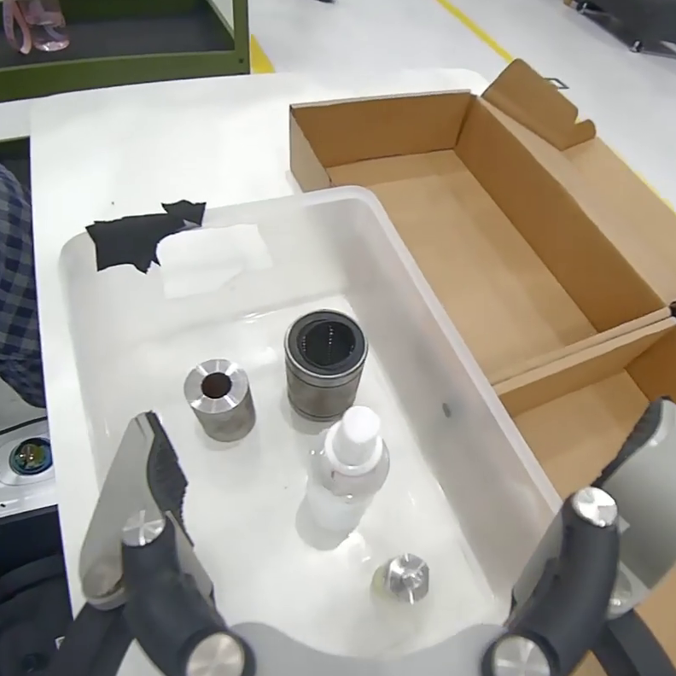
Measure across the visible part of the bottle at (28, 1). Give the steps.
Physical span: about 9.7 cm
Edge pixels: (4, 2), (57, 1)
Span in pixels = sqrt((57 - 4)^2 + (2 - 1)^2) = 53 px
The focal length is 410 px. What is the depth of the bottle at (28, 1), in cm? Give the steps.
Depth = focal length * physical span / span in pixels = 410 * 9.7 / 53 = 75.0 cm
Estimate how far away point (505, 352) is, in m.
0.363
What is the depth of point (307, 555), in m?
0.260
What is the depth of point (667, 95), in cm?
244.0
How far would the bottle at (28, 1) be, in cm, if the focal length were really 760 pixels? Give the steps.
Depth = focal length * physical span / span in pixels = 760 * 9.7 / 53 = 139.1 cm
